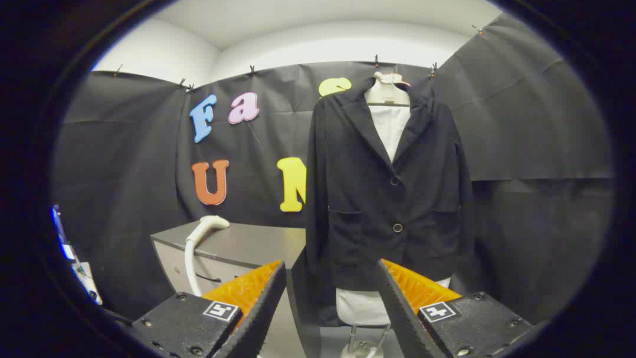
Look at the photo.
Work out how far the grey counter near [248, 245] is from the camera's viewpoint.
496 mm
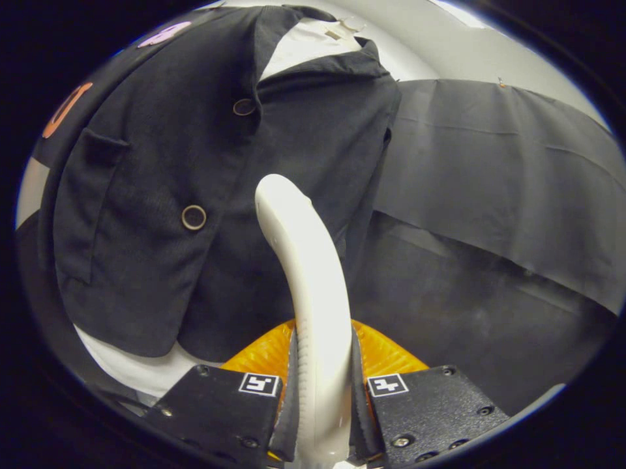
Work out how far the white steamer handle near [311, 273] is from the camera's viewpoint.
116 mm
